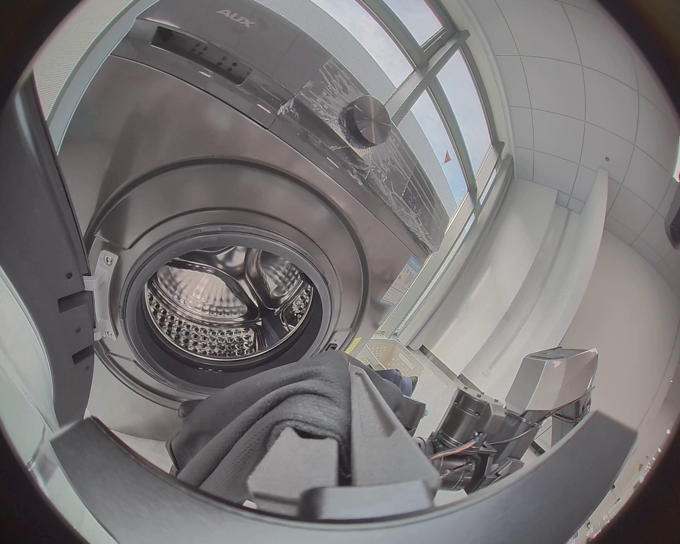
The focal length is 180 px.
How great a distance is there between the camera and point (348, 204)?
9.01 inches

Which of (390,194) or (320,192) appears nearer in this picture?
(320,192)

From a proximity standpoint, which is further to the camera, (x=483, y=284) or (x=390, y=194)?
(x=483, y=284)

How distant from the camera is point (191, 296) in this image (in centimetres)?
42.3

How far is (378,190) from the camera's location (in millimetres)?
233

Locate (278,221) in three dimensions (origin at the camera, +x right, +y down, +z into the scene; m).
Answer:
(-0.072, -0.059, 0.206)

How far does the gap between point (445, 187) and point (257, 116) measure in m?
1.88

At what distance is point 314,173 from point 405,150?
14.9 centimetres

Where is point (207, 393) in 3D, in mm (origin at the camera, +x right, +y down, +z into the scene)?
(-244, 227, 255)

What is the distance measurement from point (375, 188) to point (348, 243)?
0.09 meters

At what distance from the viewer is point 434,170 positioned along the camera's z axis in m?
1.32

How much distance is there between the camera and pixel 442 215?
1.117 feet

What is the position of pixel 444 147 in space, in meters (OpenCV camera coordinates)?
(0.879, -1.040, 1.224)

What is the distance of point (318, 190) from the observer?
20.2cm

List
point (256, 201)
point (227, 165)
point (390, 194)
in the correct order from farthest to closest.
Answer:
point (390, 194) → point (256, 201) → point (227, 165)

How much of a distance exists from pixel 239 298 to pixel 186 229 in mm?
425

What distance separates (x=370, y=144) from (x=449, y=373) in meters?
2.53

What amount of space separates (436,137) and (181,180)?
1653 mm

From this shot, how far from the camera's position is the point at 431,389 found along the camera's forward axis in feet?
4.65

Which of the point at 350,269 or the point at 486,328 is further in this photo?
the point at 486,328

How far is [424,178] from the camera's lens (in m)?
0.27

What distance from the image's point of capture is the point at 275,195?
0.19 meters

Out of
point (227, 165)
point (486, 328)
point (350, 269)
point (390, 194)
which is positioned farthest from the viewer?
point (486, 328)
